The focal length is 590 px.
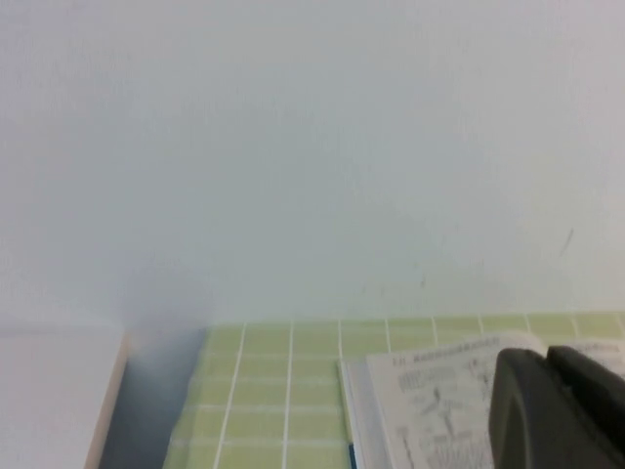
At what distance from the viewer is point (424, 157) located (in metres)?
0.572

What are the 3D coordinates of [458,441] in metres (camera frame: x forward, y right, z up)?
(0.440, 0.111, -0.147)

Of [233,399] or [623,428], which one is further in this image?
[233,399]

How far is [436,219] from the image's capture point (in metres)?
0.603

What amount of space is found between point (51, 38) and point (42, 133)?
85 mm

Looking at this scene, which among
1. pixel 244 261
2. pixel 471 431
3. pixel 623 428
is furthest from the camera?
pixel 244 261

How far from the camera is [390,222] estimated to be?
1.970ft

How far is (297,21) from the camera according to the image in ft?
1.654

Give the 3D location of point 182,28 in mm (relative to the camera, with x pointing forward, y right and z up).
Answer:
(503, -107, 181)

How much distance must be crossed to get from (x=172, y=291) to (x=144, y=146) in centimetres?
15.8

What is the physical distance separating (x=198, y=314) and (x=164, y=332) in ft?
0.142

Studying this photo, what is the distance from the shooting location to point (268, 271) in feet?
2.020

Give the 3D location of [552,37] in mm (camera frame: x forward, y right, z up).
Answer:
(527, 215, 182)

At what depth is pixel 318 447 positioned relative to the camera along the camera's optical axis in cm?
46.4

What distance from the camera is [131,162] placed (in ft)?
1.814

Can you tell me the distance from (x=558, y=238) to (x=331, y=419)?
311 millimetres

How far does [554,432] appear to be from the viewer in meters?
0.080

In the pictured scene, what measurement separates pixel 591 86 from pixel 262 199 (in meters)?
0.326

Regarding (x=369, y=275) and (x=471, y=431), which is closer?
(x=471, y=431)

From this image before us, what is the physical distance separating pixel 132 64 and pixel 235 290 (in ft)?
0.801

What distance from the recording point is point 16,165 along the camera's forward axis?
548 millimetres

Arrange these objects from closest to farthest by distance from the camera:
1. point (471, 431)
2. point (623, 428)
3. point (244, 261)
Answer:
point (623, 428) → point (471, 431) → point (244, 261)

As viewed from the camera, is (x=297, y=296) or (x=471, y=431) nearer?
(x=471, y=431)
